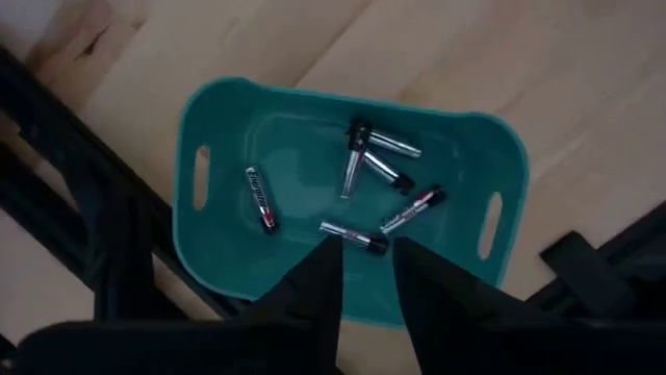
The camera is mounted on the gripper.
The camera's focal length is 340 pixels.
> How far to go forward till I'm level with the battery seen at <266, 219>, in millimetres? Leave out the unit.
98
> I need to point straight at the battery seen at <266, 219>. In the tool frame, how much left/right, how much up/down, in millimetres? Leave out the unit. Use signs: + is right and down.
-54, 34
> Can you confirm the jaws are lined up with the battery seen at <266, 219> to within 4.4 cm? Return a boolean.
False
